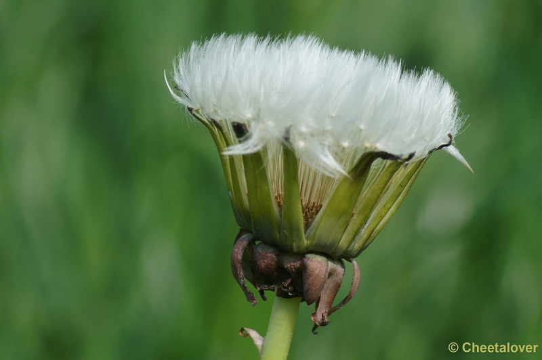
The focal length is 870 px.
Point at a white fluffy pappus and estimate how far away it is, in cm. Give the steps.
Position in the image: (316, 99)
Endpoints: (174, 72), (461, 125)
Size in pixels = √((461 − 174)² + (125 − 72)²) = 292 px
Physical size ≈ 3.0 cm
Depth = focal length × physical size ÷ size in pixels = 870 × 3.0 ÷ 292 = 8.9 cm
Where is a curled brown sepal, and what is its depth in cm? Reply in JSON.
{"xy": [328, 294], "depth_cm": 9.1}
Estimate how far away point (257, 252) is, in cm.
9.0
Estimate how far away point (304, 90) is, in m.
0.085
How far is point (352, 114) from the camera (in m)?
0.086
